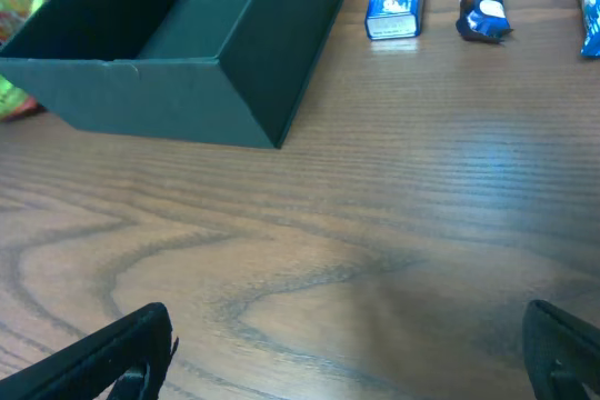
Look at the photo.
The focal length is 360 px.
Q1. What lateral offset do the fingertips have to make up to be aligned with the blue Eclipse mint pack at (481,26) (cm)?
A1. It comes to 9.1 cm to the right.

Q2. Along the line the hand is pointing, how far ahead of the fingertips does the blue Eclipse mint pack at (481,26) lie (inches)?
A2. Estimated 7.5 in.

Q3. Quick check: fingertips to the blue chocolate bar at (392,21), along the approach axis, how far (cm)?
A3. 22.2 cm along the approach axis.

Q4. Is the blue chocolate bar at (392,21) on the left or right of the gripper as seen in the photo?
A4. That's right.

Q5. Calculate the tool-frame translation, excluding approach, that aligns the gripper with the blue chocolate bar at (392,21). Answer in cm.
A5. You'd move 3.6 cm to the right and 8.0 cm up.

